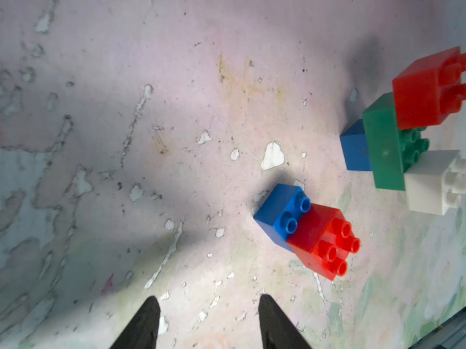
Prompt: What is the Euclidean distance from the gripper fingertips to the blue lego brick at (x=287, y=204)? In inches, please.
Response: 2.7 inches

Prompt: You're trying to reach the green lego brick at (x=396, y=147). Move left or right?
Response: right

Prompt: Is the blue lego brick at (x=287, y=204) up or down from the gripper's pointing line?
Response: up

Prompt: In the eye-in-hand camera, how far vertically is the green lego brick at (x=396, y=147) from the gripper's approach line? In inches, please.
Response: up: 2.0 inches

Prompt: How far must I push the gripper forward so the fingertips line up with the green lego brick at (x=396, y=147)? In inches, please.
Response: 2.7 inches

